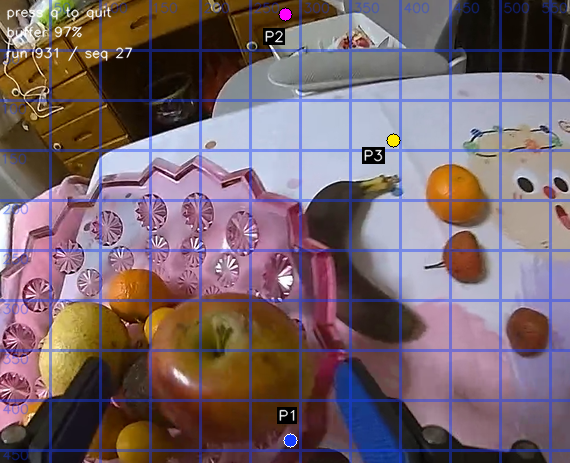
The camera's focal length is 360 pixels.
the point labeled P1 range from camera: 13.7 cm
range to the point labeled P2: 96.3 cm
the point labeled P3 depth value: 32.5 cm
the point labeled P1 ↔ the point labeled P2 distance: 112.9 cm
